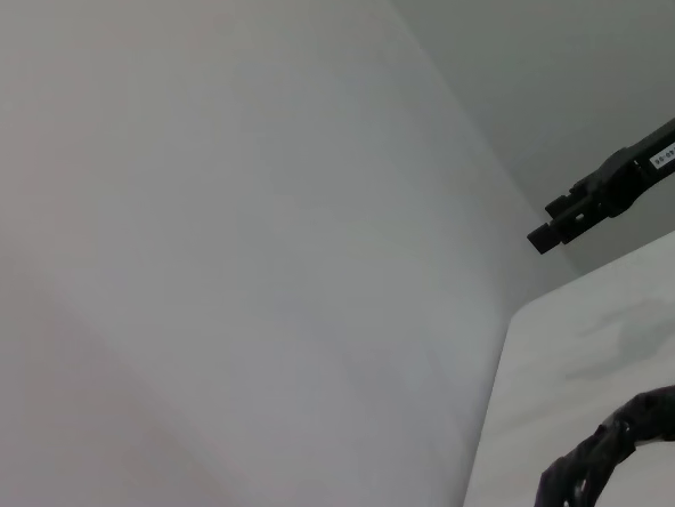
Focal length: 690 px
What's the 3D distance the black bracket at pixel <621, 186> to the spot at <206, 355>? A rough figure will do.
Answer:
13in.
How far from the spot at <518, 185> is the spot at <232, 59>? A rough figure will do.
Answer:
22in.
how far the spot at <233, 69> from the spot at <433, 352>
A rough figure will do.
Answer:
13in.
